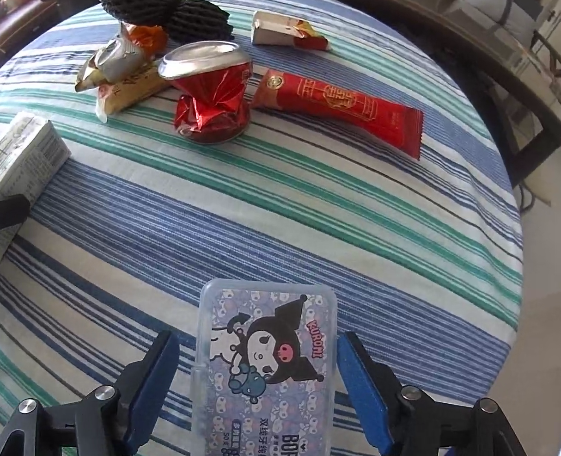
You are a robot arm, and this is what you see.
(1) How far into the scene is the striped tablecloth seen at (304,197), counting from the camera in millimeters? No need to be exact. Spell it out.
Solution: one hundred seventy-three millimetres
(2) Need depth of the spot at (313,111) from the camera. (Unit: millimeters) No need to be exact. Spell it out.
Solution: one hundred eighty-eight millimetres
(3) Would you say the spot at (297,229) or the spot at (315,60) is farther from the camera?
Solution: the spot at (315,60)
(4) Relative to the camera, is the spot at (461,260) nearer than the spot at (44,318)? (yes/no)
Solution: no
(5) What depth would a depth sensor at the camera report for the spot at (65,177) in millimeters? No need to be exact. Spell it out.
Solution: one hundred fifty-four millimetres
